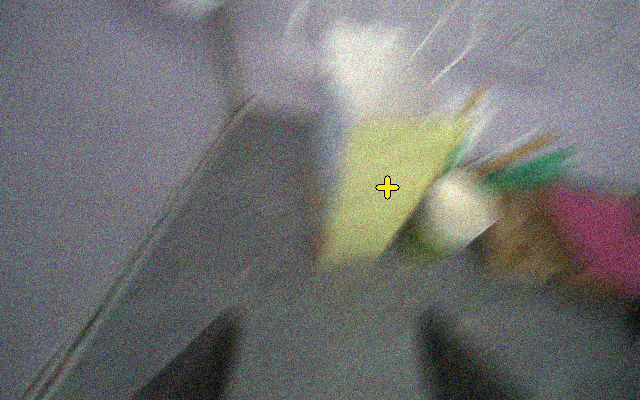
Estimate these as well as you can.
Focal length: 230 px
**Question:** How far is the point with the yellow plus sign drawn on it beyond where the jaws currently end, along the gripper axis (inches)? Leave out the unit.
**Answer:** 6.6

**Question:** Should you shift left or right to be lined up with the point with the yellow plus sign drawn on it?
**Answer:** right

